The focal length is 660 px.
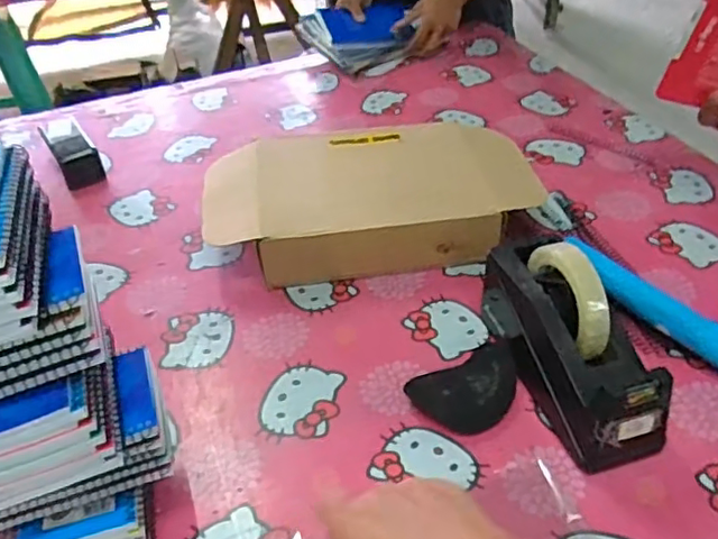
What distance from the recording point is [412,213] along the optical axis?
736 mm

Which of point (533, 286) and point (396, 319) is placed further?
point (396, 319)

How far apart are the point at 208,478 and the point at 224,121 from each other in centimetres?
65.5

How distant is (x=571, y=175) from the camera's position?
0.894m

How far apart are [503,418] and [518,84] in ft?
2.239

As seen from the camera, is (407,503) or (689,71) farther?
(689,71)

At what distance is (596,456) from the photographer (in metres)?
0.534

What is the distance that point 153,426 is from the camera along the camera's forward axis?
46.8 cm

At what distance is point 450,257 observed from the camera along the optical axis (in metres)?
0.746

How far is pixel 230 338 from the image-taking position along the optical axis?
0.689m

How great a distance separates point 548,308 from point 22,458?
0.412 meters

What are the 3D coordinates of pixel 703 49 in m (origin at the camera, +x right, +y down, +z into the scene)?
(0.372, -0.236, 0.716)

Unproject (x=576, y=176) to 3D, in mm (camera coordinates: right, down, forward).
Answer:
(292, -124, 893)

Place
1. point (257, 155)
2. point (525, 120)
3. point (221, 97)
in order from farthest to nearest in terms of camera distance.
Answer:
point (221, 97), point (525, 120), point (257, 155)

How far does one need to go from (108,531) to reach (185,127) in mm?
713

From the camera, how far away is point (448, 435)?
22.87 inches

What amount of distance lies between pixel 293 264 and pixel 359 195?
10.8 centimetres

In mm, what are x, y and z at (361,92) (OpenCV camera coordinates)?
(5, -295, 1110)

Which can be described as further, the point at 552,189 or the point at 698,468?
the point at 552,189

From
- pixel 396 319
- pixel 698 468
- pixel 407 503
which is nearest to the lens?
pixel 407 503

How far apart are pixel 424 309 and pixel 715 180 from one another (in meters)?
0.461

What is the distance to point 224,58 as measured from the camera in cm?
220.7

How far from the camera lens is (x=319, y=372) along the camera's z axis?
644 millimetres
